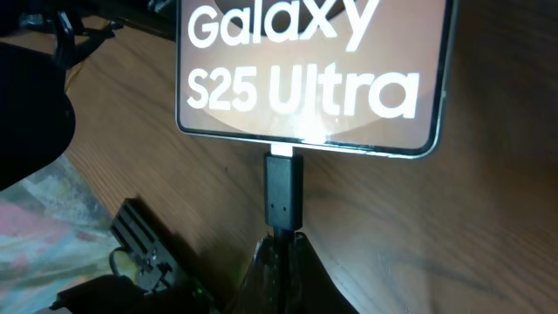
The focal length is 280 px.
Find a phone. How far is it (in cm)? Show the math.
Pixel: (309, 73)
Edges: (177, 78), (445, 78)
Apparent span = 445 - 177 = 268 px
Actual span ≈ 7.5 cm
Distance from the camera = focal length · actual span / apparent span = 280 · 7.5 / 268 = 7.8 cm
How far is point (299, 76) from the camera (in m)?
0.07
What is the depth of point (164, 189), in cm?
44.4
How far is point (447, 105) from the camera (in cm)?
29.3
